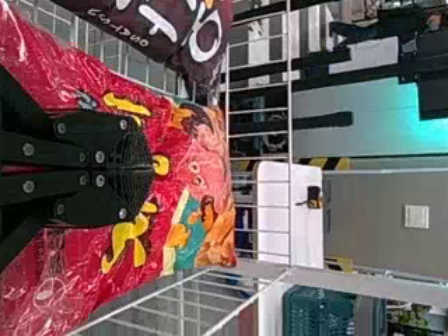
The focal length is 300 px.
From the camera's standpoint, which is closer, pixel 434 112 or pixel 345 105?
pixel 434 112

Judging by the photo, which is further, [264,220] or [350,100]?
[350,100]

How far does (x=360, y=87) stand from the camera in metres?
1.72

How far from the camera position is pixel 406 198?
1.52m

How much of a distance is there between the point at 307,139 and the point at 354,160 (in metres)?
0.32

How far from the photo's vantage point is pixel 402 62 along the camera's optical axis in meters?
0.98

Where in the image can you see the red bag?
(199, 168)

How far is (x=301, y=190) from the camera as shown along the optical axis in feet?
3.12

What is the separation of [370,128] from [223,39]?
5.369 ft

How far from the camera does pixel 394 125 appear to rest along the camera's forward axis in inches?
63.48

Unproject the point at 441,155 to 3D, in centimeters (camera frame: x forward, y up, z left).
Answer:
(149.4, 6.3, -115.4)

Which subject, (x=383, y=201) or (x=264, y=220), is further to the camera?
(x=383, y=201)

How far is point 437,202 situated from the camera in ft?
4.74

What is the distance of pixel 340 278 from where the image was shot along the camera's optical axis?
11.00 inches

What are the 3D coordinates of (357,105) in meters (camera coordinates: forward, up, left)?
(1.726, 0.370, -0.794)

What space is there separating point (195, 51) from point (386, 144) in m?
1.66

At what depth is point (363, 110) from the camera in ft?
5.60

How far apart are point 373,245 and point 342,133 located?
671 mm
